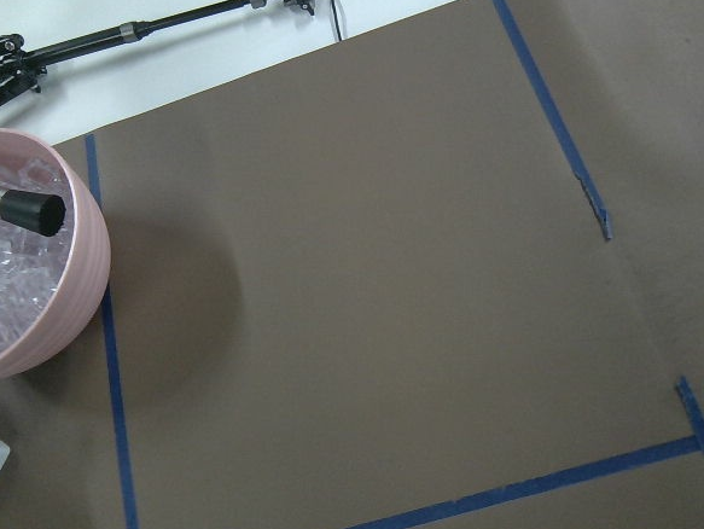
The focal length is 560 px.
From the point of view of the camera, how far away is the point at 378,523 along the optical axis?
379 mm

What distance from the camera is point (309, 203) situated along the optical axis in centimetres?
46.8

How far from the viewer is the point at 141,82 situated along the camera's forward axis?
668 millimetres

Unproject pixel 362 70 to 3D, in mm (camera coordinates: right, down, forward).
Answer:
(10, -171, 498)

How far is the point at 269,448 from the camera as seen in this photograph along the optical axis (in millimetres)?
411

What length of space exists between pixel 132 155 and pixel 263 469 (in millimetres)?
308

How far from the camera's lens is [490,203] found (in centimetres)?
43.4

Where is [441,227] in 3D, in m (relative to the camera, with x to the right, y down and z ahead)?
(0.069, -0.029, 0.436)

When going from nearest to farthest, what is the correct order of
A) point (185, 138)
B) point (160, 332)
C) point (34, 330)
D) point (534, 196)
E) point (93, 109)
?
point (34, 330) → point (534, 196) → point (160, 332) → point (185, 138) → point (93, 109)

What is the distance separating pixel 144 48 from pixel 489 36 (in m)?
0.426

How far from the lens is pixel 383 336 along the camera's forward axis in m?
0.419

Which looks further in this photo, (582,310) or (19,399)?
(19,399)

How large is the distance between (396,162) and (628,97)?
0.187m

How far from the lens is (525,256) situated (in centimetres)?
41.5

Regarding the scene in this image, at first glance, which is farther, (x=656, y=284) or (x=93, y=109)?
(x=93, y=109)

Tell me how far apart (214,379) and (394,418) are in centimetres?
14.3

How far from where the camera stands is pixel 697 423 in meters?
0.358

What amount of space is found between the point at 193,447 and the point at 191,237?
0.565 feet

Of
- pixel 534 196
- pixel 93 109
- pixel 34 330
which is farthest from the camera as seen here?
pixel 93 109

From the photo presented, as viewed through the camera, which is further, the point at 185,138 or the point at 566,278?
the point at 185,138

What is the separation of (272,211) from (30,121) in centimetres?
40.8

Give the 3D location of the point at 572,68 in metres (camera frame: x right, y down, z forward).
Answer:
(0.180, -0.160, 0.456)

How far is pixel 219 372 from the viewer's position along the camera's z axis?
43.7cm
